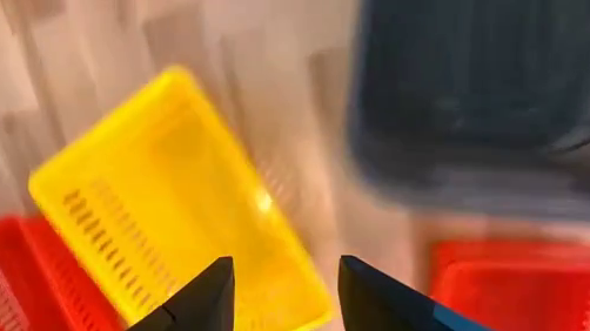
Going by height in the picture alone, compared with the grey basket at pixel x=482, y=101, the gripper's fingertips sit lower.
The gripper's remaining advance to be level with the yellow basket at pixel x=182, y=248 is 6 in.
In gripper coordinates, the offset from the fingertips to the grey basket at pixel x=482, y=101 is 5 in right, 1 in up and 5 in forward.
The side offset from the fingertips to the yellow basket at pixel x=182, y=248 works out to 2 in left.
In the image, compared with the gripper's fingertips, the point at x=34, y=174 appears higher.
